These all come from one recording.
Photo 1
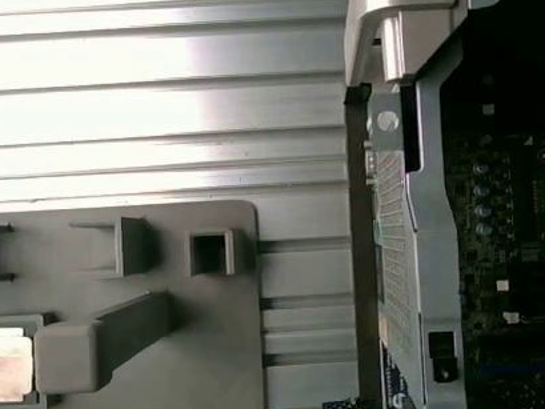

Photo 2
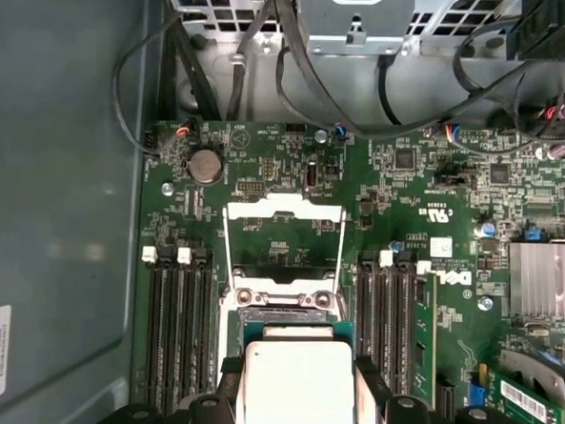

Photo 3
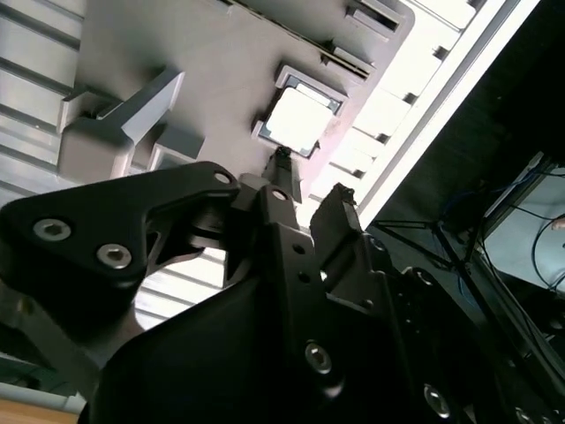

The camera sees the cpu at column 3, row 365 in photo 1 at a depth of 37 cm.
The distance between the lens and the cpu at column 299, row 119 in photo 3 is 28 cm.
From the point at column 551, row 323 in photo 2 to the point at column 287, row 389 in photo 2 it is 17 cm.
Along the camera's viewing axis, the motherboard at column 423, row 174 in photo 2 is 23 cm out.
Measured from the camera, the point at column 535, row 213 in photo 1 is 34 cm away.
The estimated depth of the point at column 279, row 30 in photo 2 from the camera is 25 cm.
